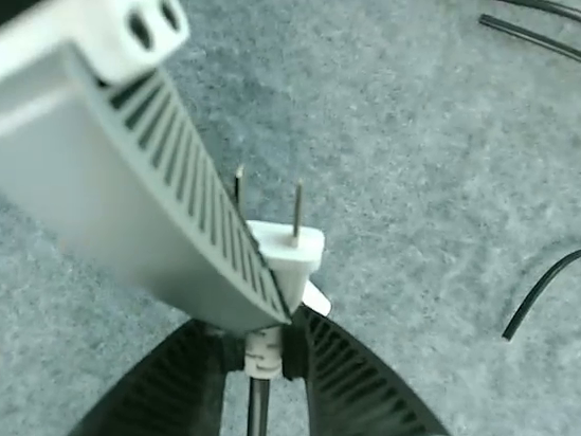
Which has the larger depth value, the spot at pixel <78, 405> or the spot at pixel <277, 247>?
A: the spot at pixel <277, 247>
B: the spot at pixel <78, 405>
B
In three-dimensional space, how far apart are the spot at pixel <326, 256> and the spot at pixel <277, 247>?
A: 3.2 centimeters
B: 6.2 centimeters
C: 12.1 centimeters
C
Give me the depth of the white two-prong plug at <289, 253>.
A: 22.2 centimeters
B: 10.1 centimeters
B
Are the camera and the spot at pixel <326, 256> less than 10 centimeters apart?
A: No
B: Yes
A
Tell me the distance between the camera and the spot at pixel <101, 411>.
A: 17.7 centimeters
B: 4.1 centimeters
C: 8.5 centimeters
D: 1.9 centimeters
C
What's the camera's distance to the spot at pixel <574, 191>?
A: 17.1 centimeters
B: 23.9 centimeters
B
At what distance from the camera does the spot at pixel <455, 410> appear?
A: 21.3 centimeters
B: 11.2 centimeters
A
How far does the white two-prong plug at <289, 253> sit from the spot at pixel <78, 405>?
A: 15.0 centimeters
B: 7.4 centimeters
A
